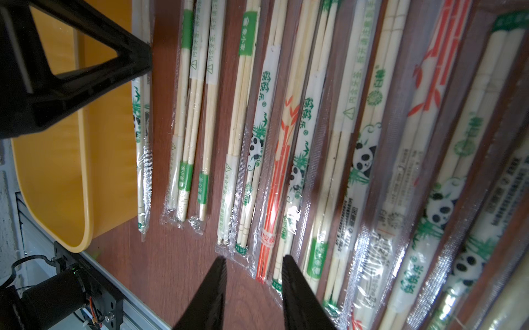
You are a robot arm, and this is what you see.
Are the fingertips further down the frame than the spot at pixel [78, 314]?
no
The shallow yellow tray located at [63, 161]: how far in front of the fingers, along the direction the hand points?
15.7 cm
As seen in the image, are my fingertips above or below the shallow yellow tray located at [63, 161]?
below
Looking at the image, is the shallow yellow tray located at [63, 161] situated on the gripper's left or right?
left
